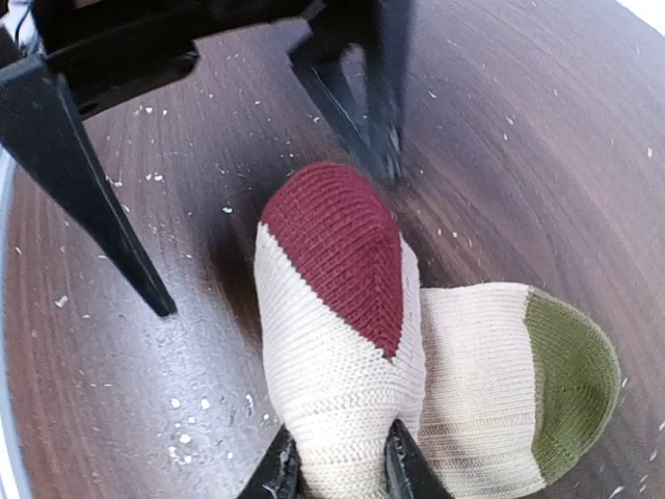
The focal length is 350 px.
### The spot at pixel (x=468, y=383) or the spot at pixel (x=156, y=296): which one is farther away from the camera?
the spot at pixel (x=468, y=383)

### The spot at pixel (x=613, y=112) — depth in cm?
~18.4 centimetres

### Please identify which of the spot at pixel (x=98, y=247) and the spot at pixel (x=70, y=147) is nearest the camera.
the spot at pixel (x=70, y=147)

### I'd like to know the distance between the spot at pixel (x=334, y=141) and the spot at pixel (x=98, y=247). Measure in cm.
~13.5 centimetres

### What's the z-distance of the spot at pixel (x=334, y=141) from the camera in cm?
~17.4 centimetres

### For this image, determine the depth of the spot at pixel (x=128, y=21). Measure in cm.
~7.6 centimetres

